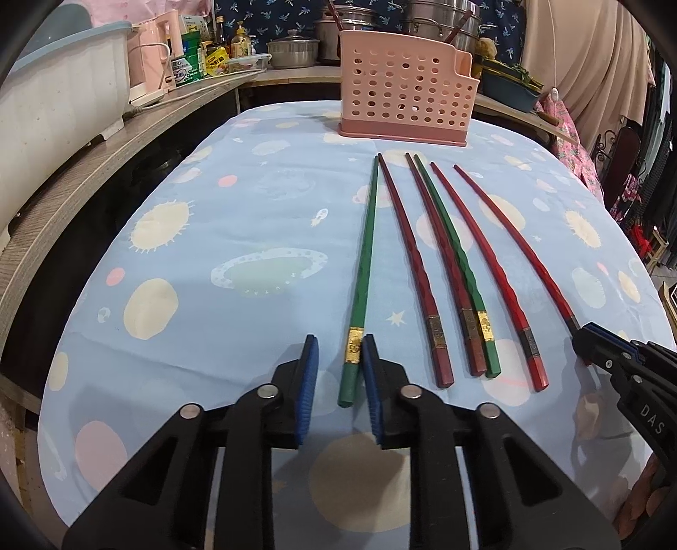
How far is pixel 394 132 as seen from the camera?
0.30m

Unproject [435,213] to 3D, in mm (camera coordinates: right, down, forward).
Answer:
(78, -49, 198)

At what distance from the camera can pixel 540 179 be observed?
27.6 cm

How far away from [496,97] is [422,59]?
68.3 centimetres

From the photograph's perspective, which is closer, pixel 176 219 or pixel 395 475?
pixel 395 475

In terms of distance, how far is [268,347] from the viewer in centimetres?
12.8

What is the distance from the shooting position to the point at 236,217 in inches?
7.64

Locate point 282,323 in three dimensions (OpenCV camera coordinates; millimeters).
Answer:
(-31, 27, 137)

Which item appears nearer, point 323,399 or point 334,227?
point 323,399

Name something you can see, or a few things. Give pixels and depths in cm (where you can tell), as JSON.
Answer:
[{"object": "green chopstick", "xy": [363, 262], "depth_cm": 16.3}, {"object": "wooden counter", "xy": [105, 169]}, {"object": "pink perforated caddy", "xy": [402, 93], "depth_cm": 25.9}, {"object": "white tub", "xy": [55, 93]}]

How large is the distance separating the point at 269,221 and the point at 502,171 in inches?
11.56

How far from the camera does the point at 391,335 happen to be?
0.440 feet

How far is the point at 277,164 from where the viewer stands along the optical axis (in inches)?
9.83

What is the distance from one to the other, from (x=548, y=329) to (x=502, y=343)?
46 millimetres

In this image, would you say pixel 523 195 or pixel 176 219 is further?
pixel 523 195

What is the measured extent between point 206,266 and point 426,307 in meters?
0.14

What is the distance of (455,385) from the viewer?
11.5cm

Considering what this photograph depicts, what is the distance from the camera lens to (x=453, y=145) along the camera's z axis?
31.2cm
